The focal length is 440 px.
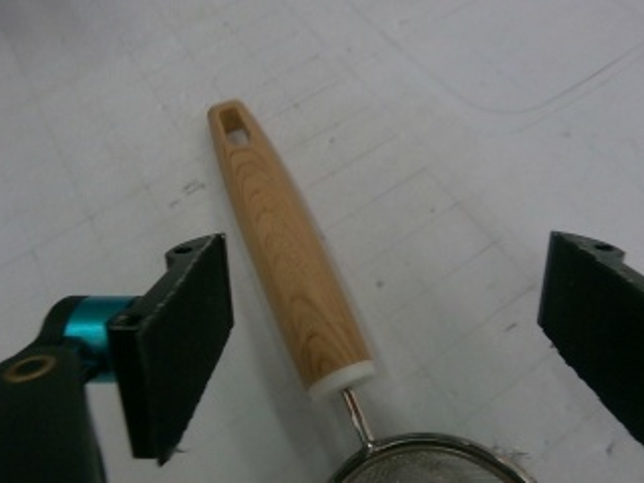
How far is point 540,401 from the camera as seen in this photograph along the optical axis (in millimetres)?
130

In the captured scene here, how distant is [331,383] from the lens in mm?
119

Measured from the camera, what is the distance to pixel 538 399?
0.130 metres

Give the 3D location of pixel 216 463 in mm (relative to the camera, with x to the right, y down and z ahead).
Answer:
(-32, 67, 132)

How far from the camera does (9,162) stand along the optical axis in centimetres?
19.2

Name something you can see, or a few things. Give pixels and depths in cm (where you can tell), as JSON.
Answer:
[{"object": "small wire-mesh strainer", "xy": [290, 246]}, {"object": "sieve bowl", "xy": [431, 455], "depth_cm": 12.6}]

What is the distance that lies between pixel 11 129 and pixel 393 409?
0.202 meters

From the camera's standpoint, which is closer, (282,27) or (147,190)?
(147,190)

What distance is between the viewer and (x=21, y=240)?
0.174m

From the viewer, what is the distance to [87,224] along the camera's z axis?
174 millimetres

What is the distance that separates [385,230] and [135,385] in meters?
0.110

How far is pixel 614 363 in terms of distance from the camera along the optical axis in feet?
0.253

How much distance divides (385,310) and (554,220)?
0.231ft

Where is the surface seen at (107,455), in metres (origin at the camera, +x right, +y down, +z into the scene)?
(-0.066, 0.066, 0.136)

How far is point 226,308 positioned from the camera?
9.7cm

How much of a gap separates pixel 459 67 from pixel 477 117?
0.029m

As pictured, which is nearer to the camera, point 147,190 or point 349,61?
point 147,190
